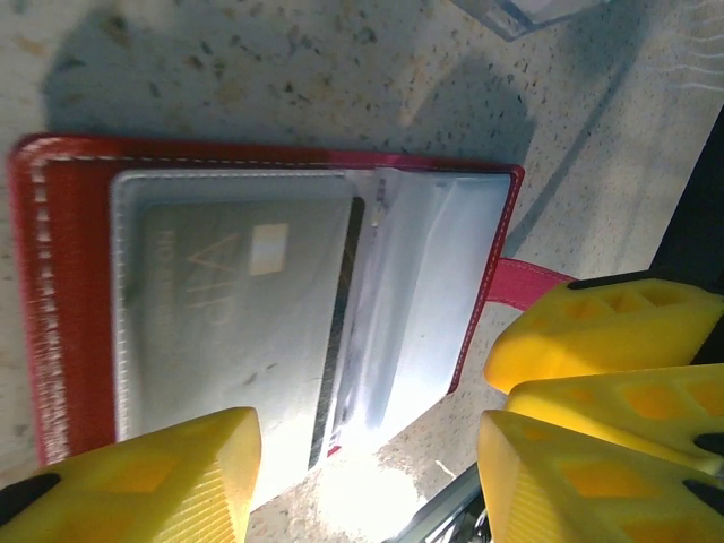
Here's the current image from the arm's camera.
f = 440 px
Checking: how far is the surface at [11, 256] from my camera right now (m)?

0.067 m

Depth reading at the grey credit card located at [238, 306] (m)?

0.090 m

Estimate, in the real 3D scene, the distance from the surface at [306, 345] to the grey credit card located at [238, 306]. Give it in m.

0.026 m

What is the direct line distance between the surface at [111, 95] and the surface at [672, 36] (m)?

0.313 m

